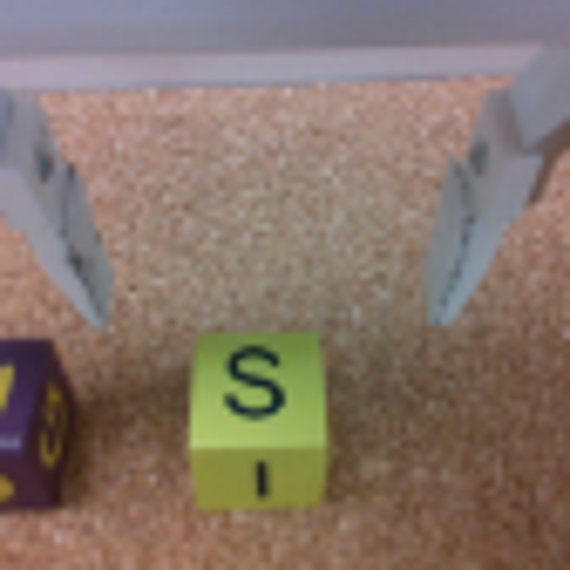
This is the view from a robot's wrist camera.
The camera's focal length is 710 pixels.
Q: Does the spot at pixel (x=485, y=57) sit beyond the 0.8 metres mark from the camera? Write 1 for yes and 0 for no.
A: 0
